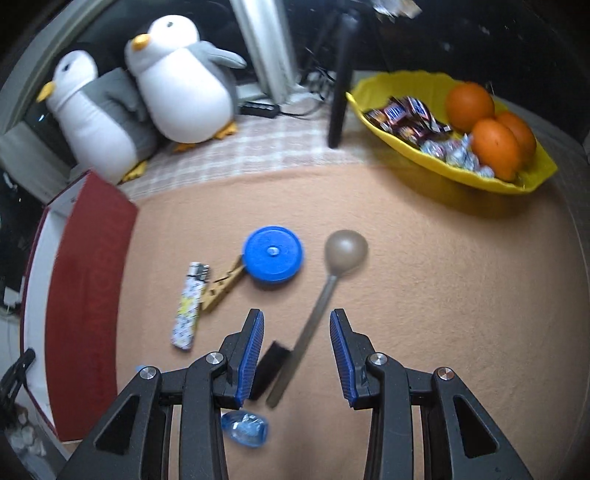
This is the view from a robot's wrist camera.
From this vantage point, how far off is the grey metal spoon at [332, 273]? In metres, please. 0.186 metres
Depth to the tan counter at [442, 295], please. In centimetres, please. 16.3 centimetres
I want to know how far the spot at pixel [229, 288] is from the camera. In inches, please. 7.6 inches
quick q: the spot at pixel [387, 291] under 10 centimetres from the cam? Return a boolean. false
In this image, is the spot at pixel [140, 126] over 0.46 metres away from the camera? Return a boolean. false
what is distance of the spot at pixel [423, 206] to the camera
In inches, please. 7.6 inches
